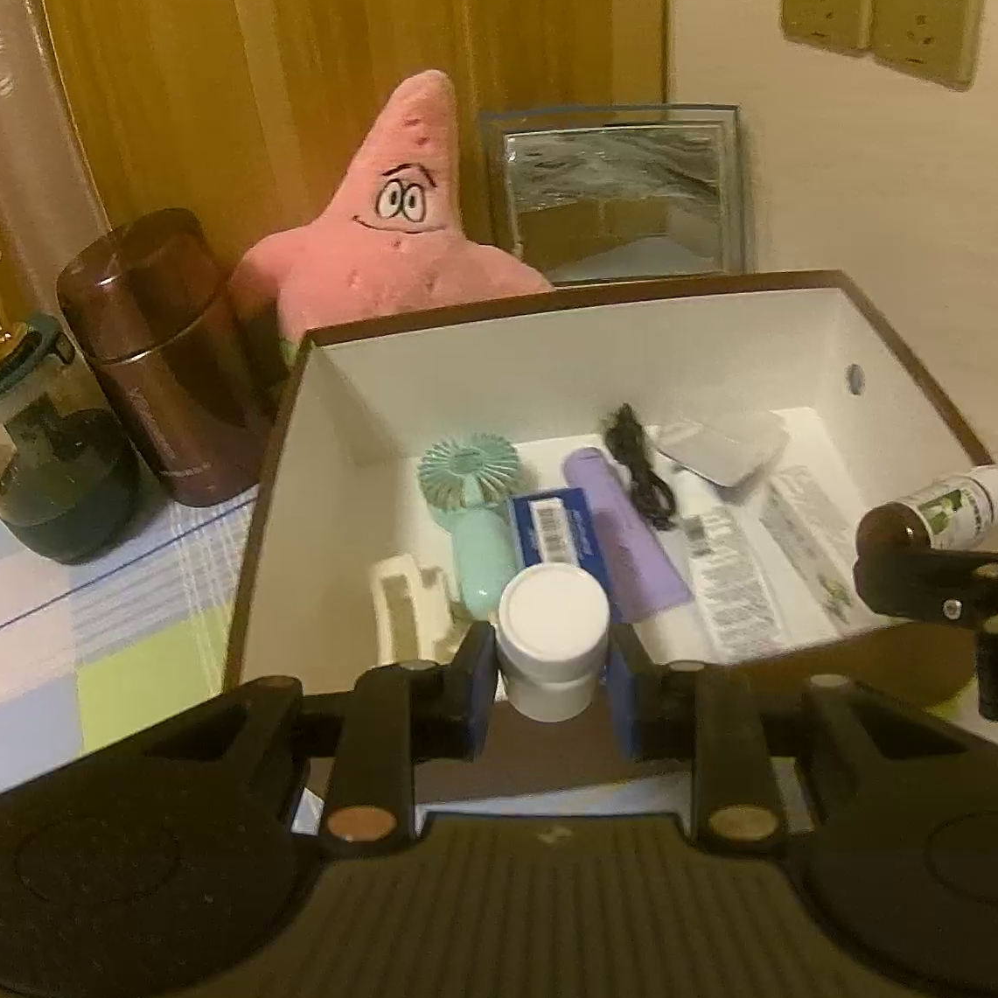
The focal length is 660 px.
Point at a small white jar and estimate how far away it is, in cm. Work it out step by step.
Position in the image: (554, 628)
Opposite edges: (498, 642), (609, 642)
Apparent size = 609 − 498 = 111 px
Real size ≈ 2.3 cm
Distance from the camera = focal length × real size ÷ apparent size = 660 × 2.3 ÷ 111 = 13.7 cm
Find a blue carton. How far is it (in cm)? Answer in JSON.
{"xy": [559, 531], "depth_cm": 31.4}
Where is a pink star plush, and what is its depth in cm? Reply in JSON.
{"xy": [395, 247], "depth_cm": 39.6}
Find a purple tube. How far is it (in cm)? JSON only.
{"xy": [623, 526], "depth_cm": 37.1}
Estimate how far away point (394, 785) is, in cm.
6.8
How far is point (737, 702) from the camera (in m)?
0.090
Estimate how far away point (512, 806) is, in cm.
28.3
